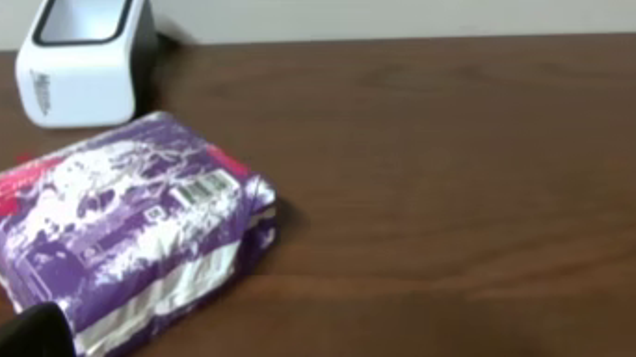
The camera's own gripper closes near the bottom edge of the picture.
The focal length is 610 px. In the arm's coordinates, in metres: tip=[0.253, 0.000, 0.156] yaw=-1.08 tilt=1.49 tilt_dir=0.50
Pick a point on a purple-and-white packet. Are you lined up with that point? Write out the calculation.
Purple-and-white packet: at (119, 225)
Going straight down, the gripper lands: below the image
Offset right in the image ≈ -0.120 m
Offset up in the image ≈ 0.157 m
Image right, in the arm's axes = (cos(yaw), sin(yaw)) = (cos(-1.08), sin(-1.08)) = (0.471, -0.882)
Image up, in the arm's axes = (-sin(yaw), cos(yaw)) = (0.882, 0.471)
Move = offset right × image right + offset up × image up = -0.120 × (0.471, -0.882) + 0.157 × (0.882, 0.471) = (0.082, 0.180) m
Goal = tip + move = (0.253, 0.000) + (0.082, 0.180) = (0.335, 0.180) m
Length of the move = √(0.082² + 0.180²) = 0.198 m
Lined up (within 0.02 m)? 0.198 ≥ 0.02, so no
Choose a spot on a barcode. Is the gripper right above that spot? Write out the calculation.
Barcode: at (211, 183)
Going straight down, the gripper lands: below the image
Offset right in the image ≈ -0.085 m
Offset up in the image ≈ 0.193 m
Image right, in the arm's axes = (cos(yaw), sin(yaw)) = (cos(-1.08), sin(-1.08)) = (0.471, -0.882)
Image up, in the arm's axes = (-sin(yaw), cos(yaw)) = (0.882, 0.471)
Move = offset right × image right + offset up × image up = -0.085 × (0.471, -0.882) + 0.193 × (0.882, 0.471) = (0.130, 0.166) m
Goal = tip + move = (0.253, 0.000) + (0.130, 0.166) = (0.383, 0.166) m
Length of the move = √(0.130² + 0.166²) = 0.211 m
Lined up (within 0.02 m)? 0.211 ≥ 0.02, so no
